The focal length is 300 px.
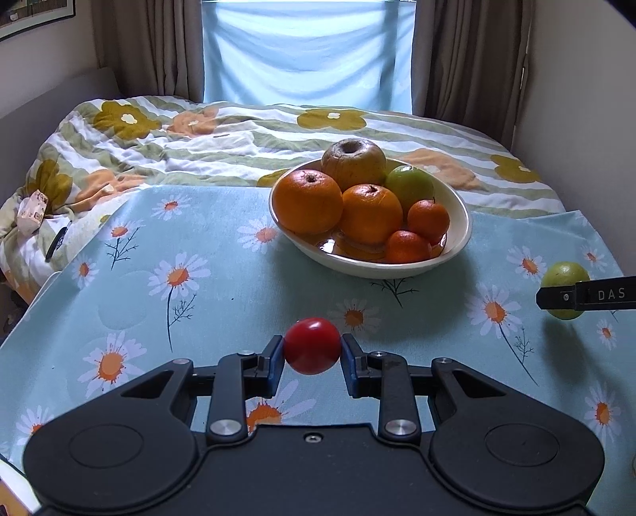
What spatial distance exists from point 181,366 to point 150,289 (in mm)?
181

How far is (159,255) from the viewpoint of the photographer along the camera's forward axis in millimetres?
271

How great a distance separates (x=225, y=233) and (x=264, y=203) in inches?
2.51

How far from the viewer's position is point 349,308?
0.228 m

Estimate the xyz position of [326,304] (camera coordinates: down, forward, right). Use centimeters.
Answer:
(2.3, 23.0, 1.0)

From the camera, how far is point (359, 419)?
16.8 cm

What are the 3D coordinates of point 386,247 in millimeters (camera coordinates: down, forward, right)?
(-22, 235, 60)

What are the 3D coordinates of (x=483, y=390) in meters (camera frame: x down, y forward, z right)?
(0.037, 0.078, 0.054)

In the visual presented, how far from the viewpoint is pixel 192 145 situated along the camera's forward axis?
0.904 metres

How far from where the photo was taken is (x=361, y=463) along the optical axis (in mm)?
51

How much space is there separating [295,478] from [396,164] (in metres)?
0.349

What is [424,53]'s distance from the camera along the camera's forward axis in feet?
3.310

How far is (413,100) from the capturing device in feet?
4.061

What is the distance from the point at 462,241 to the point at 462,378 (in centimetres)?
17.5

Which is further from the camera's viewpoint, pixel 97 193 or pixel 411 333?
pixel 97 193

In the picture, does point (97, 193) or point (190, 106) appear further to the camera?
point (190, 106)

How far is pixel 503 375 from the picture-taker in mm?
181

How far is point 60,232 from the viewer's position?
59.5 centimetres

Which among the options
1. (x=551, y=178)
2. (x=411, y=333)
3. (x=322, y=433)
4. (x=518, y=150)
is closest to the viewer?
(x=322, y=433)

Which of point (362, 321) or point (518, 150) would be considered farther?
point (518, 150)

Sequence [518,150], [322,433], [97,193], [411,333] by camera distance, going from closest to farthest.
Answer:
[322,433]
[411,333]
[97,193]
[518,150]

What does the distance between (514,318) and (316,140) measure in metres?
0.825

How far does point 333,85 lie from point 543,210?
46.56 inches
